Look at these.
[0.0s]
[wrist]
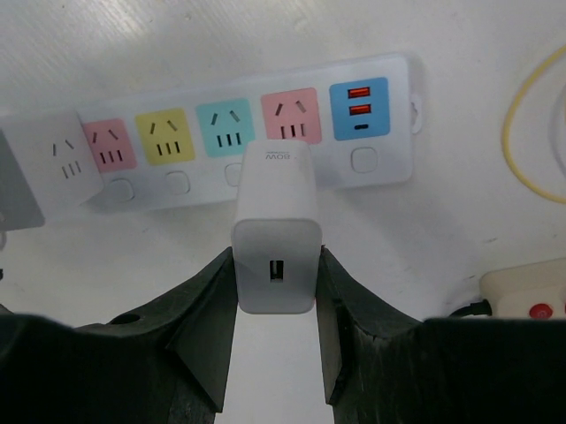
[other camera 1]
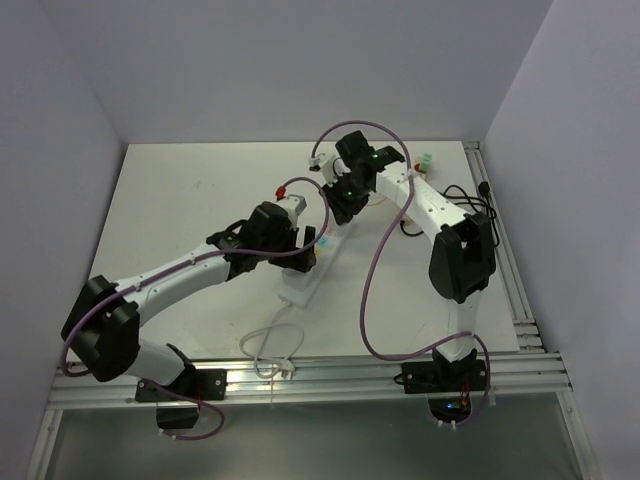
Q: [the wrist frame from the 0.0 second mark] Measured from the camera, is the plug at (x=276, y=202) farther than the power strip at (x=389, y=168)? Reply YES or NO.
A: NO
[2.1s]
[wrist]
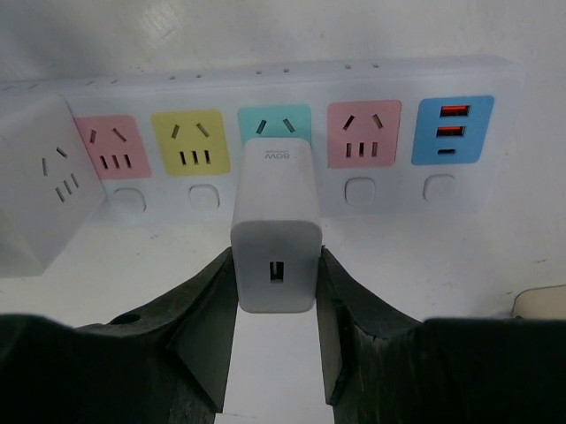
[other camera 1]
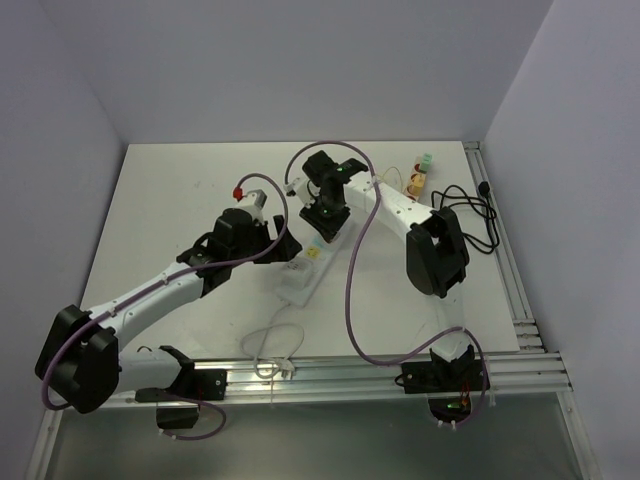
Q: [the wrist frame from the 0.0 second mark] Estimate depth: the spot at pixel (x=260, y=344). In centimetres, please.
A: 33.1
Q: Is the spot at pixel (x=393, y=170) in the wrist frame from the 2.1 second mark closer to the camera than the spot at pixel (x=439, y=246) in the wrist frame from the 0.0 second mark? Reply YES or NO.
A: YES
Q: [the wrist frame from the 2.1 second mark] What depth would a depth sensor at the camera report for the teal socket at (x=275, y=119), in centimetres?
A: 16.3
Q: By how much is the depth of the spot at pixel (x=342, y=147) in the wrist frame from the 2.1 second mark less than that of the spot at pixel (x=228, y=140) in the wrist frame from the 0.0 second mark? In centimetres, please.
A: 5.3
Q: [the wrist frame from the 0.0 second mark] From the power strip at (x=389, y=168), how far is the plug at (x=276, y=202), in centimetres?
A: 12.3
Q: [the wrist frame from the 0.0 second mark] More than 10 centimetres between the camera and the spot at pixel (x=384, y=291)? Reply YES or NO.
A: YES
